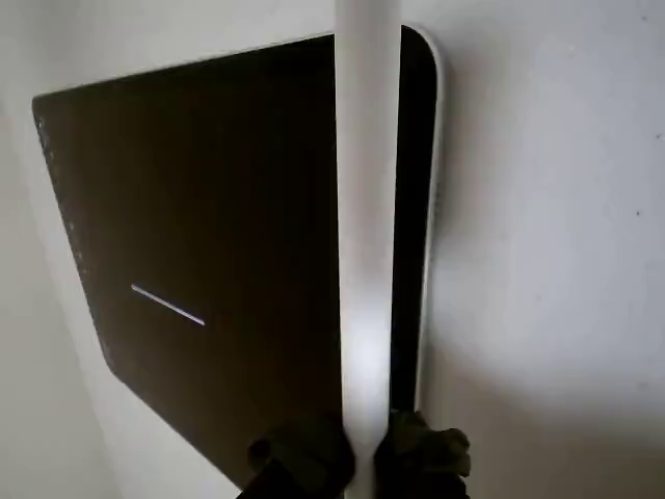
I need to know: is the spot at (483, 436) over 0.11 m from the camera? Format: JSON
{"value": false}
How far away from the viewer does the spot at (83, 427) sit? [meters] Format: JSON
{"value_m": 0.431}
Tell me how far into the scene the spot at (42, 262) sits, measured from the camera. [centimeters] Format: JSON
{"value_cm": 37.1}
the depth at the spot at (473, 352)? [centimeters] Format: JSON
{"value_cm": 8.1}
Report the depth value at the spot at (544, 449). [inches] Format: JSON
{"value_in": 3.1}
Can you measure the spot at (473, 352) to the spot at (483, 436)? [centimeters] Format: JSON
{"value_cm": 2.2}
